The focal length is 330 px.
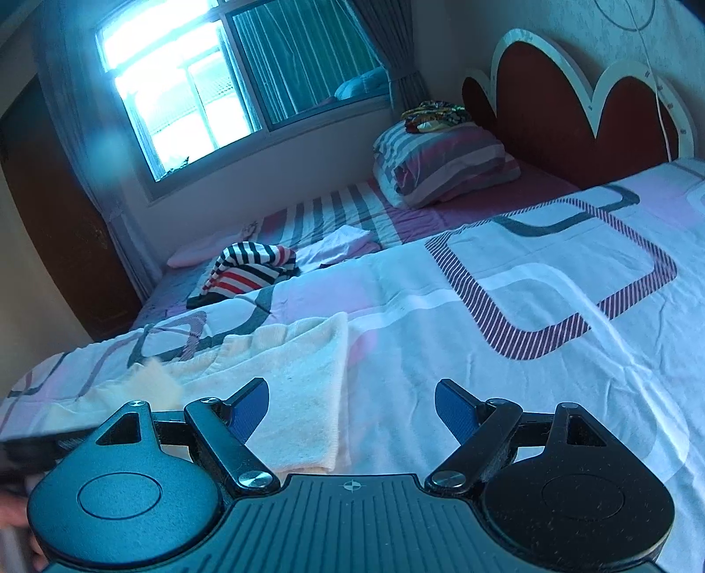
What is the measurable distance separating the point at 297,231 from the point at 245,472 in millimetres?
1451

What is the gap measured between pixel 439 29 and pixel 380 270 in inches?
72.85

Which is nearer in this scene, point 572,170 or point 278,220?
point 572,170

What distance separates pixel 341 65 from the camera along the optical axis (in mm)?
1596

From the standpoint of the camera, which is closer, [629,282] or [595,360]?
[595,360]

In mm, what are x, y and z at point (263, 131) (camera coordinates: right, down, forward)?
(-502, -986, 1649)

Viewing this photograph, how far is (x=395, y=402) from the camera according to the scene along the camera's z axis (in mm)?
231

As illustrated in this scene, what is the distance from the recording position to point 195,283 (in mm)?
1373

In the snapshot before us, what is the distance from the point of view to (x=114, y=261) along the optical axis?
1.825 m

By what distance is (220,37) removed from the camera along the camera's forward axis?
1372mm

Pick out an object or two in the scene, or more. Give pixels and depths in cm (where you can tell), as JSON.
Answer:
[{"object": "white folded cloth", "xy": [339, 243], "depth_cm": 107.1}, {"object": "window", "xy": [198, 88]}, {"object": "striped pillow", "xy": [440, 167], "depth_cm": 112.9}, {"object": "red heart-shaped headboard", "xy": [573, 110], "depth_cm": 78.2}]

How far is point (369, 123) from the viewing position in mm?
1645

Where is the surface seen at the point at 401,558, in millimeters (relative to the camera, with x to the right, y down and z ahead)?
(7, 37, 37)

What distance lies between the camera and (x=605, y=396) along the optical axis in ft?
0.552

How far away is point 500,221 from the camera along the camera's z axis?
1.316 ft

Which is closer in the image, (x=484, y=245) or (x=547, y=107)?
(x=484, y=245)

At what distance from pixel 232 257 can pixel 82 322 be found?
2.229 m

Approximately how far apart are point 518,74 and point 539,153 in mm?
350
